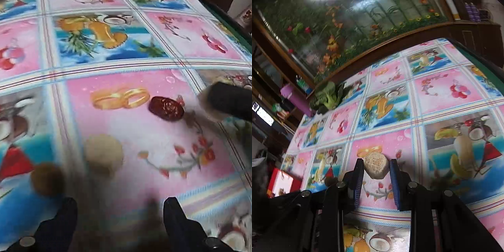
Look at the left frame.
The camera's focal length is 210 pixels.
the red date seen at (166,108) camera depth:
16.3 cm
the red date seen at (166,108) end-to-end length:
3.1 cm
the red date seen at (166,108) measured width:
1.9 cm
